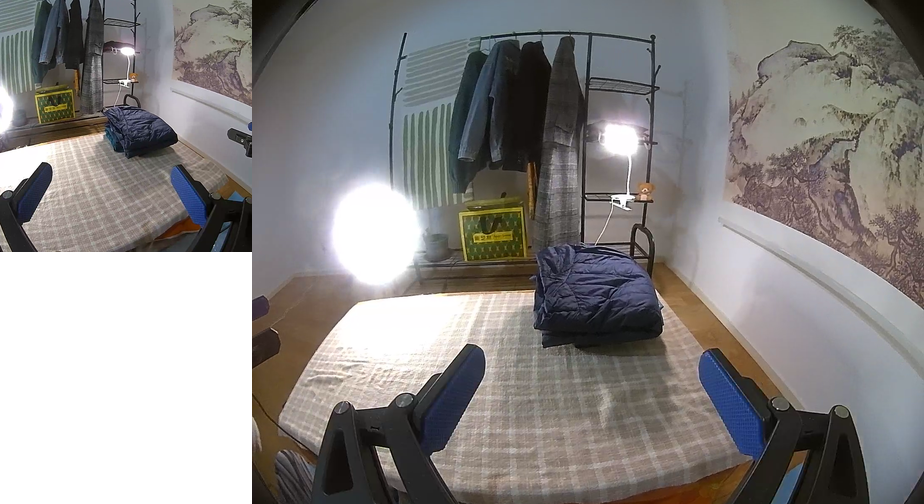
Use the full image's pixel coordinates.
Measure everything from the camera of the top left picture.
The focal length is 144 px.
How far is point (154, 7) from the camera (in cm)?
119.1
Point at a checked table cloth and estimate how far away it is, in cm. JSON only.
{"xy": [86, 186], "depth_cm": 51.3}
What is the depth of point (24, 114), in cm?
118.3
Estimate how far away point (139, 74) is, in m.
1.821
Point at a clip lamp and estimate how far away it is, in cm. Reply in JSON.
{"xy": [127, 51], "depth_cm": 103.3}
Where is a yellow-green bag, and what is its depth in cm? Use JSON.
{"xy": [55, 107], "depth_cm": 119.0}
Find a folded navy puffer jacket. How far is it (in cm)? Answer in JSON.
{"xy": [142, 130], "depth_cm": 65.1}
